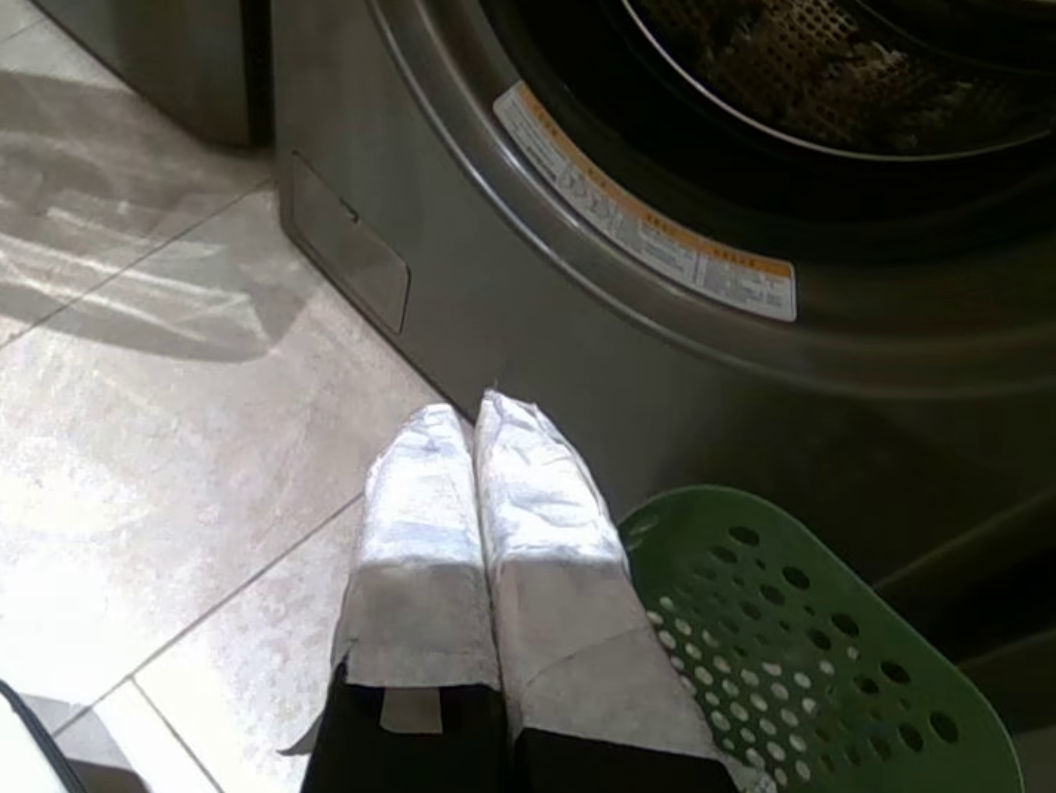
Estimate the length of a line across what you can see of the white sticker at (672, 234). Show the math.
True span ≈ 24.2 cm
Edges: (495, 113), (794, 317)
Span in pixels = √((794 - 495)² + (317 - 113)²) = 362 px
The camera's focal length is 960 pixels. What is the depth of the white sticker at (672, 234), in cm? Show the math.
Depth = focal length × true span / span in pixels = 960 × 24.2 / 362 = 64.2 cm
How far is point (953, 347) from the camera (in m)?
0.506
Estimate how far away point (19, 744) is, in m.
0.545
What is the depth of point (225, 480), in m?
0.893
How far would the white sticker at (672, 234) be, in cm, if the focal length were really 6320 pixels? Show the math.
Depth = focal length × true span / span in pixels = 6320 × 24.2 / 362 = 422.5 cm
